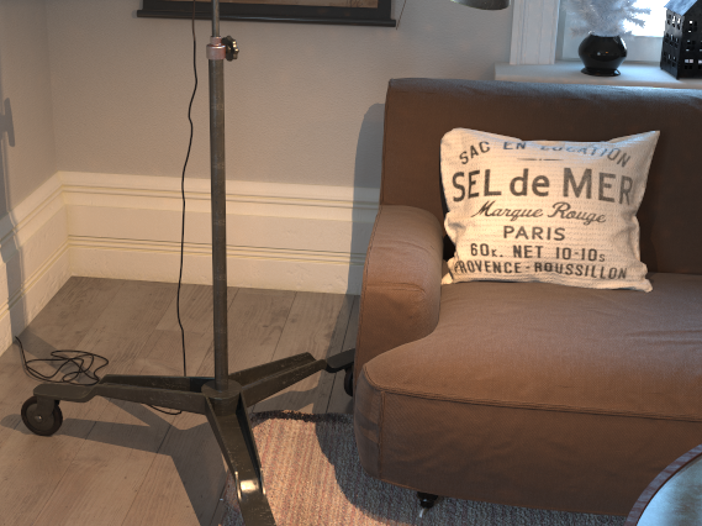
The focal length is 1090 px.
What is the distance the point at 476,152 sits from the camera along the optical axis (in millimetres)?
2621

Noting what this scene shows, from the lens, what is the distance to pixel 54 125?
3487mm

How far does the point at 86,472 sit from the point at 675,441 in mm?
1324

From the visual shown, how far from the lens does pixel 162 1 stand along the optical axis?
10.7 feet

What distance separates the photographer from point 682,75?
3.07m

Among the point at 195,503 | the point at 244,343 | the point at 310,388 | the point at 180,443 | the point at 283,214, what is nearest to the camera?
the point at 195,503

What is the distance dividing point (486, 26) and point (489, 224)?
90 centimetres

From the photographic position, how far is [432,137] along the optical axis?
2.73 metres

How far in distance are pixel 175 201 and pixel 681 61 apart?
1605 mm

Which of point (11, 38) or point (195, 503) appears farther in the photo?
point (11, 38)

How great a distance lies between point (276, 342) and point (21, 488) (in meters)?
0.93

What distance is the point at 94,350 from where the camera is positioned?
3153mm

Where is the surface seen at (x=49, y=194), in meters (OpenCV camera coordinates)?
(-0.95, -0.22, 3.43)

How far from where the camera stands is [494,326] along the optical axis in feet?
7.72

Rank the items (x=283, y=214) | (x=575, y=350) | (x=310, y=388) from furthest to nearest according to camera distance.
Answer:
(x=283, y=214)
(x=310, y=388)
(x=575, y=350)

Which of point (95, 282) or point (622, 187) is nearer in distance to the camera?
point (622, 187)

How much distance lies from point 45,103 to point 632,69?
1798 mm

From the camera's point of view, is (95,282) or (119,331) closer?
(119,331)

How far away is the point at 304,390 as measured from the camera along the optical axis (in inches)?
117

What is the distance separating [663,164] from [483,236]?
505 mm

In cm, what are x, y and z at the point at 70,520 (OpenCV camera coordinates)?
(-61, 56, 241)

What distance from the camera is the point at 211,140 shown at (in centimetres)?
231

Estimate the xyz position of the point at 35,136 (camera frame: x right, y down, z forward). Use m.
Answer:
(-0.98, -0.39, 3.34)
